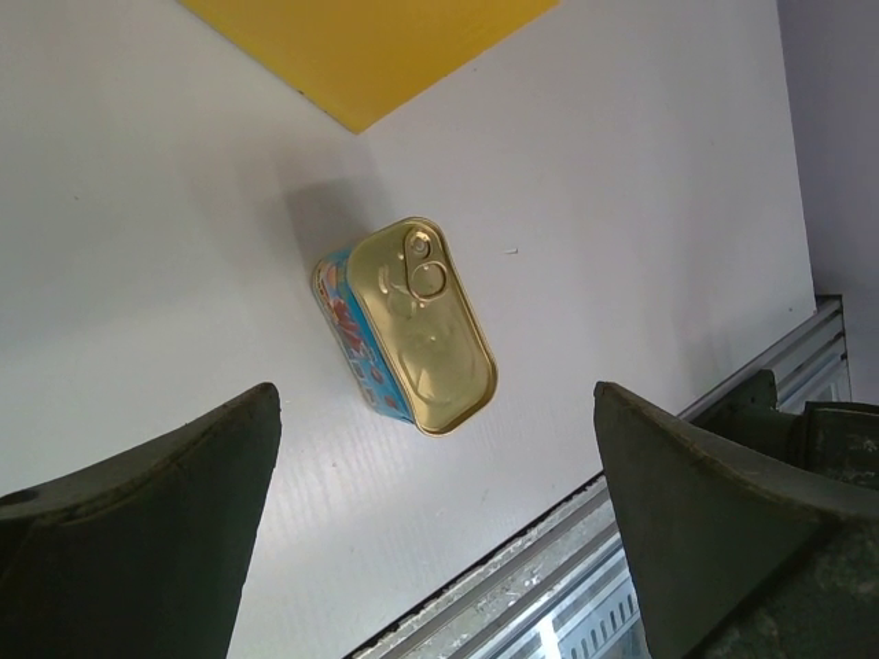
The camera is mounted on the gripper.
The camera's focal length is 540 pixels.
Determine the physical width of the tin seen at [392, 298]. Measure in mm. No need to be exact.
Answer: 67
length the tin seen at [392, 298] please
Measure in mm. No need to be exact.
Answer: 99
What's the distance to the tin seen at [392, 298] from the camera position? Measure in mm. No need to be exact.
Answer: 242
